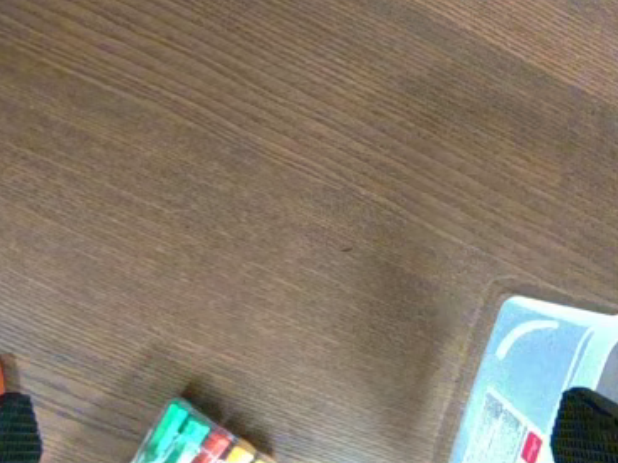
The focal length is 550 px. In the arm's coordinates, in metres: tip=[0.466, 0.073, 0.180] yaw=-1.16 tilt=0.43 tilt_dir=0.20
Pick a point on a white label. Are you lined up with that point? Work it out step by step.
White label: at (506, 445)
Going straight down, the gripper lands at: (264, 278)
Offset right in the picture ≈ 0.105 m
Offset up in the picture ≈ -0.067 m
Picture right, in the arm's axes = (cos(yaw), sin(yaw)) = (cos(-1.16), sin(-1.16)) = (0.399, -0.917)
Picture up, in the arm's axes = (-sin(yaw), cos(yaw)) = (0.917, 0.399)
Move = offset right * picture right + offset up * picture up = 0.105 * (0.399, -0.917) + (-0.067) * (0.917, 0.399) = (-0.020, -0.123) m
Goal = tip + move = (0.466, 0.073) + (-0.020, -0.123) = (0.446, -0.050) m
Distance to move = sqrt((-0.020)^2 + (-0.123)^2) = 0.125 m
Lined up (within 0.02 m)? 0.125 >= 0.02, so no
